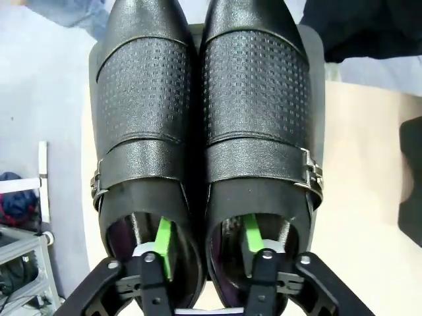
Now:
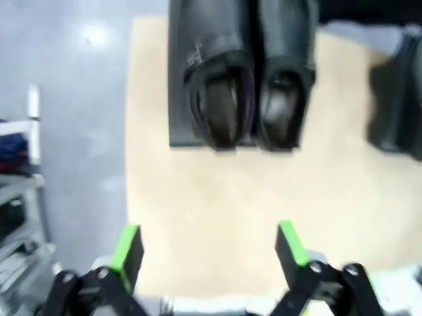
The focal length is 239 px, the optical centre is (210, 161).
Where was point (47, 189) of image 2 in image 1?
[57, 247]
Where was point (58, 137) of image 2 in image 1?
[67, 197]
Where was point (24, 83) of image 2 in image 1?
[33, 139]
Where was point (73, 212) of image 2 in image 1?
[85, 272]
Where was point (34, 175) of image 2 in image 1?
[44, 233]
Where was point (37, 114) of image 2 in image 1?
[46, 171]
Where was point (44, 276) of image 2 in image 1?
out of view
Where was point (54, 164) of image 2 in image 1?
[64, 223]
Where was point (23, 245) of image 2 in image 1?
[35, 298]
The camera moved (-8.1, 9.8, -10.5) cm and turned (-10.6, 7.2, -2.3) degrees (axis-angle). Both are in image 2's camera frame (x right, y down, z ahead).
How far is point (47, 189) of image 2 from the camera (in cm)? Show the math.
Same point in image 1: (57, 247)
Lens distortion: too large to triangulate
Depth: about 129.5 cm
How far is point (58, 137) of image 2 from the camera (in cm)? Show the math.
Same point in image 1: (67, 197)
Lens distortion: too large to triangulate
Depth: about 124.5 cm
